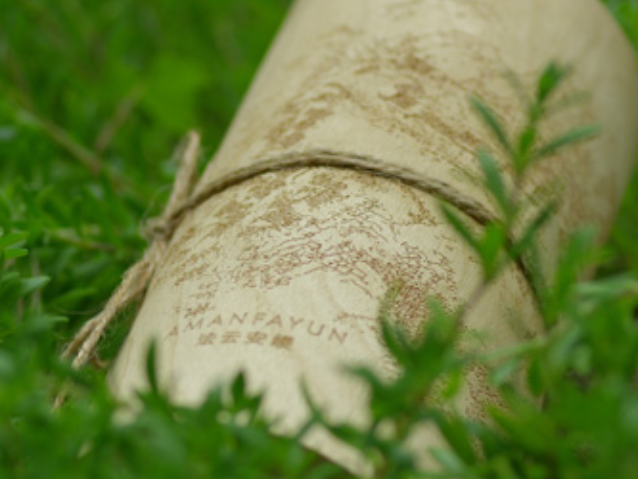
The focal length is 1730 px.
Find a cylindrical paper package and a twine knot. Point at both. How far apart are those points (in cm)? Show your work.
Cylindrical paper package: pixel (341, 190), depth ≈ 36.0 cm
Twine knot: pixel (148, 259), depth ≈ 38.0 cm
Difference across the image ≈ 4.3 cm
Depth difference = 38.0 - 36.0 = 2.0 cm
Straight-line distance = √(difference across the image² + depth difference²) = √(4.3² + 2.0²) = 4.7 cm
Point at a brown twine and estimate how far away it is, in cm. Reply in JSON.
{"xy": [228, 181], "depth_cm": 37.4}
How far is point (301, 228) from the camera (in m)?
0.351
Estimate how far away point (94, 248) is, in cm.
40.3
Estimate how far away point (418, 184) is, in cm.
36.0
